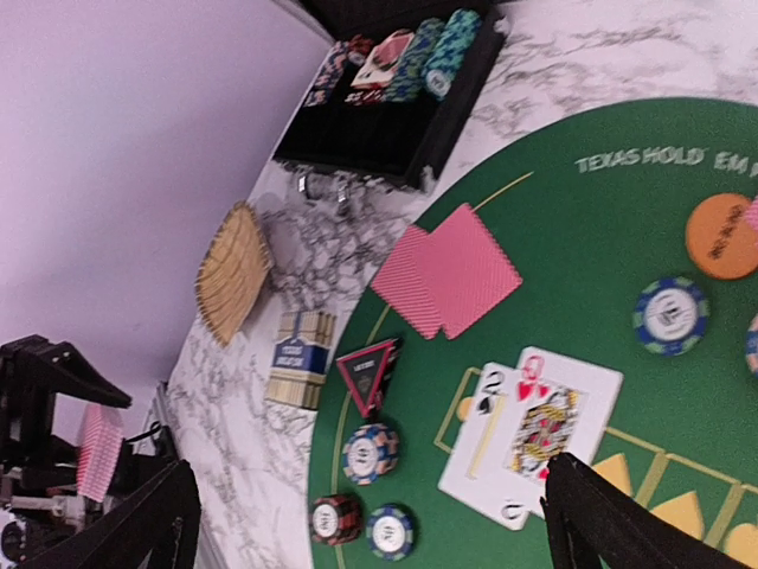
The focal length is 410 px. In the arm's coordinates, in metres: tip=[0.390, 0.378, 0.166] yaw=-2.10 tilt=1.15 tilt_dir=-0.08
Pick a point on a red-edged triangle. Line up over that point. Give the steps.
Red-edged triangle: pixel (364, 368)
Going straight down, the gripper lands at: (565, 473)
Offset right in the picture ~ -0.140 m
Offset up in the picture ~ 0.094 m
Picture right, in the arm's axes = (cos(yaw), sin(yaw)) = (cos(-2.10), sin(-2.10)) = (-0.505, -0.863)
Picture up, in the arm's axes = (-sin(yaw), cos(yaw)) = (0.863, -0.505)
Move = offset right * picture right + offset up * picture up = -0.140 * (-0.505, -0.863) + 0.094 * (0.863, -0.505) = (0.152, 0.073) m
New position = tip + move = (0.390, 0.378) + (0.152, 0.073) = (0.542, 0.451) m
Length of the move = sqrt(0.152**2 + 0.073**2) = 0.169 m
Lined up already (within 0.02 m)? 0.169 >= 0.02, so no
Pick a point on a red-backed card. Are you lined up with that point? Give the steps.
Red-backed card: pixel (467, 272)
Going straight down, the gripper lands at: (565, 473)
Offset right in the picture ~ -0.046 m
Offset up in the picture ~ 0.144 m
Picture right, in the arm's axes = (cos(yaw), sin(yaw)) = (cos(-2.10), sin(-2.10)) = (-0.505, -0.863)
Picture up, in the arm's axes = (-sin(yaw), cos(yaw)) = (0.863, -0.505)
Move = offset right * picture right + offset up * picture up = -0.046 * (-0.505, -0.863) + 0.144 * (0.863, -0.505) = (0.148, -0.033) m
New position = tip + move = (0.390, 0.378) + (0.148, -0.033) = (0.538, 0.345) m
Length of the move = sqrt(0.148**2 + (-0.033)**2) = 0.152 m
Lined up (within 0.02 m)? 0.152 >= 0.02, so no
